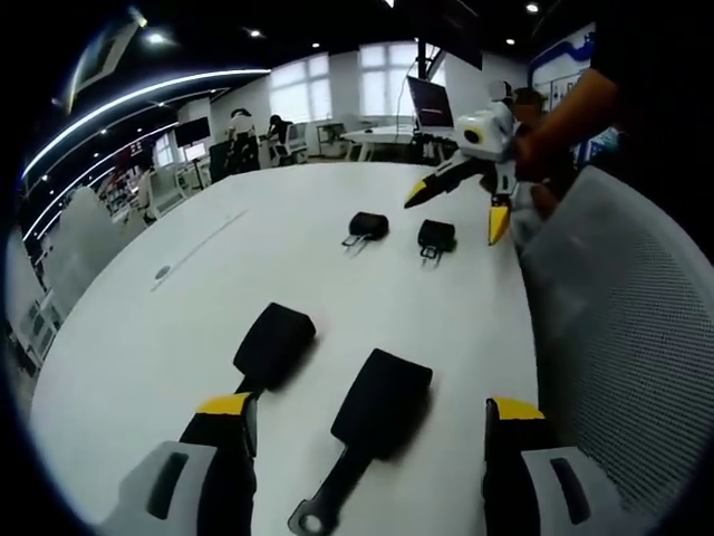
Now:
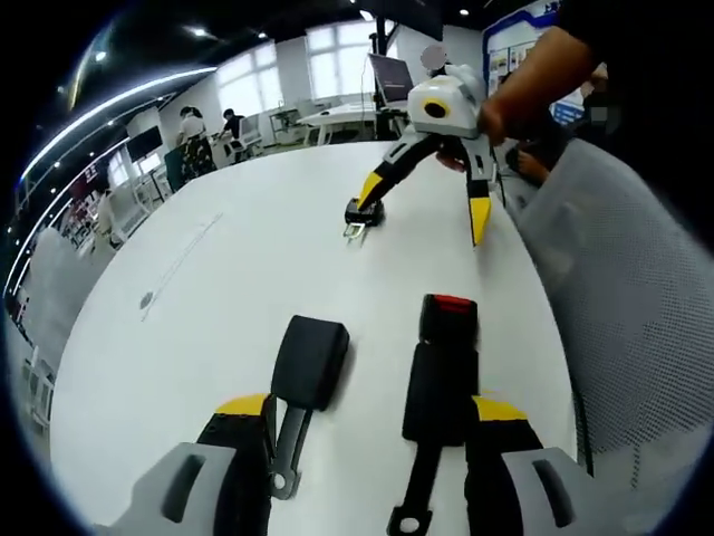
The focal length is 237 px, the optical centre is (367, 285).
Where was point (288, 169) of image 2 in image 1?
[316, 179]
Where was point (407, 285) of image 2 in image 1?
[388, 296]
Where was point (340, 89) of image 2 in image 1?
[388, 110]
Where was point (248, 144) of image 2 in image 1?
[292, 151]
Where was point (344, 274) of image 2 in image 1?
[332, 277]
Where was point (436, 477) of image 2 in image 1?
[359, 486]
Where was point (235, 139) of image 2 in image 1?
[281, 143]
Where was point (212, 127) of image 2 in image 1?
[260, 128]
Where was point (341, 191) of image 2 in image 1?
[356, 204]
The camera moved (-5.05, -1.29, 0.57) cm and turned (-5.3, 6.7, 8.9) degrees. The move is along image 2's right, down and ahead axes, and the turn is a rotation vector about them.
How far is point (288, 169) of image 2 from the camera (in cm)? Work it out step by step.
Same point in image 1: (316, 179)
Lens distortion: too large to triangulate
Depth by eye ≈ 55.9 cm
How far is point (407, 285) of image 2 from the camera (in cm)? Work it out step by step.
Same point in image 1: (388, 296)
Lens distortion: small
Corrected for the turn = (388, 296) rotated by (5.3, -6.7, -8.9) degrees = (360, 273)
Disparity in x = 360 - 407 = -47 px
Pixels from centre = 360 - 367 = -7 px
Depth = (focal length * move right - pixels from centre * move ahead) / disparity = (237 * (-5.05) - (-7) * 0.57) / (-47) = (-1196.85 - (-3.99)) / (-47) = -1192.86 / (-47) = 25.4 cm
